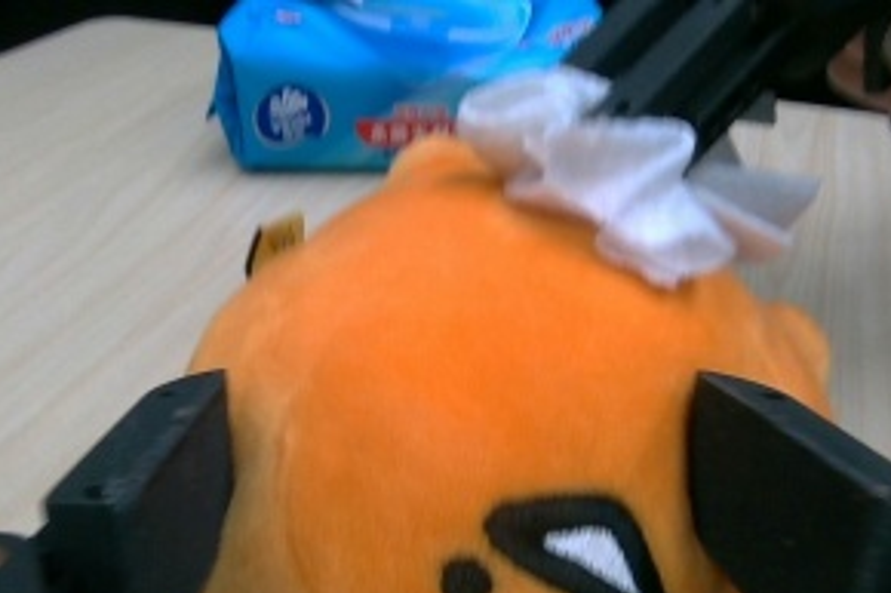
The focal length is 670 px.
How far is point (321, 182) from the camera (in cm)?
33.2
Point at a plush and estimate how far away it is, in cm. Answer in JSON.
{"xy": [468, 588], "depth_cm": 7.8}
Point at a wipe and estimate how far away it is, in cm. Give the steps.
Location: (591, 167)
Opposite edges: (462, 101), (778, 253)
Size in the image = √((778 − 462)² + (253 − 101)²) = 351 px
Actual size ≈ 6.5 cm
Distance from the camera = focal length × actual size / size in the image = 670 × 6.5 / 351 = 12.4 cm
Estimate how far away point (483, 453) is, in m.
0.082
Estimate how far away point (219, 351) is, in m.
0.102
